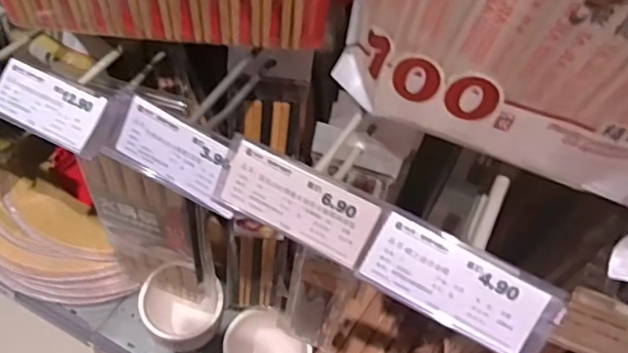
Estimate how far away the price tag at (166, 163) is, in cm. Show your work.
Edges: (113, 145), (233, 213)
Actual span ≈ 8.9 cm
Apparent span = √((233 - 113)² + (213 - 145)²) = 138 px
Focal length ≈ 550 px
Depth = focal length × actual span / apparent span = 550 × 8.9 / 138 = 35.5 cm
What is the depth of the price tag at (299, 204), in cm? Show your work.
Edges: (227, 165), (369, 238)
Actual span ≈ 9.3 cm
Apparent span = √((369 - 227)² + (238 - 165)²) = 160 px
Depth = focal length × actual span / apparent span = 550 × 9.3 / 160 = 32.0 cm
